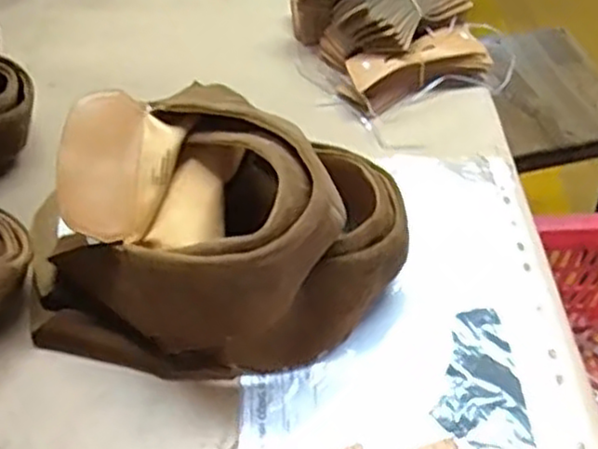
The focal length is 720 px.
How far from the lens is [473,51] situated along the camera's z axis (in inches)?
26.22

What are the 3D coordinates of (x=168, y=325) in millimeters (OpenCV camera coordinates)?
(-85, 66, 476)

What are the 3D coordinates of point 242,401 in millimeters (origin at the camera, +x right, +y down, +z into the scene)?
(-38, 118, 484)

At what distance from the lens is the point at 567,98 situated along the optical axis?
102.0 cm

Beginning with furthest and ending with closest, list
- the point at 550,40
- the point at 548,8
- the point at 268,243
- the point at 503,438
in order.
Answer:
the point at 548,8 → the point at 550,40 → the point at 503,438 → the point at 268,243

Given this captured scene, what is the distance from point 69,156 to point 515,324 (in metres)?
0.329

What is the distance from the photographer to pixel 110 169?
472 mm

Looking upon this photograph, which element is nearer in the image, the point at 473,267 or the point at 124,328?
the point at 124,328

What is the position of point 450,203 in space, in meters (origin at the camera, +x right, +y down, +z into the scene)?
(0.124, -0.017, 0.587)

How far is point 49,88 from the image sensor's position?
25.77 inches

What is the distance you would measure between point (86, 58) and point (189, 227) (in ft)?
0.932

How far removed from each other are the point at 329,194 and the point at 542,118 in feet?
2.204

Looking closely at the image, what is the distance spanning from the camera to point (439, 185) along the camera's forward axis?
59.9 cm

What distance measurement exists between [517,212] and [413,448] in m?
0.223

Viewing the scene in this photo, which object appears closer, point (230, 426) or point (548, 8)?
point (230, 426)

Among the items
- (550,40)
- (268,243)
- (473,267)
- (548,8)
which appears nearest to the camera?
(268,243)

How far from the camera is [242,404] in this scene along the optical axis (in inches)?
18.96

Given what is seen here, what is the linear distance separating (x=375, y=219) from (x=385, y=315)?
0.280 feet

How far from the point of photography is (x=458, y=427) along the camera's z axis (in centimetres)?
46.7

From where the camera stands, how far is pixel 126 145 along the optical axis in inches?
18.89

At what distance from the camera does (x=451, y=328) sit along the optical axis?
1.689 feet

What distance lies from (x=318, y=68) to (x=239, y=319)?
1.067 ft

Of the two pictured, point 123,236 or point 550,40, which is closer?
point 123,236
